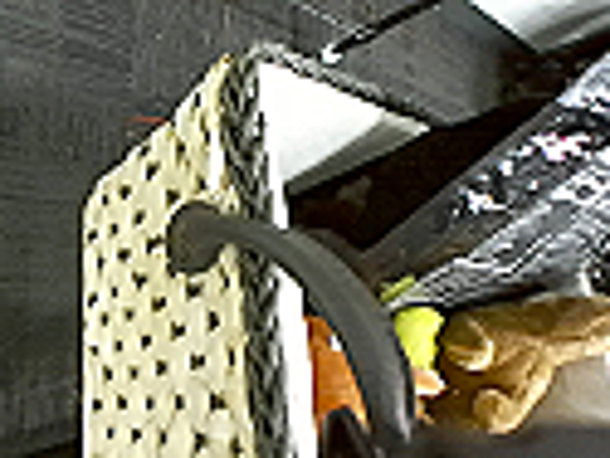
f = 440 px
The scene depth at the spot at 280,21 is 72.1 centimetres.
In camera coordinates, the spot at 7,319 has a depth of 41.3 centimetres.
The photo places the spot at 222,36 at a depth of 63.5 centimetres.
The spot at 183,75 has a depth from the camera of 58.1 centimetres.
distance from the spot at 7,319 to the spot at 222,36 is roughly 46.4 centimetres
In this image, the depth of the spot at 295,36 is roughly 74.4 centimetres.
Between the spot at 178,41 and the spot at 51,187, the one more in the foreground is the spot at 51,187.
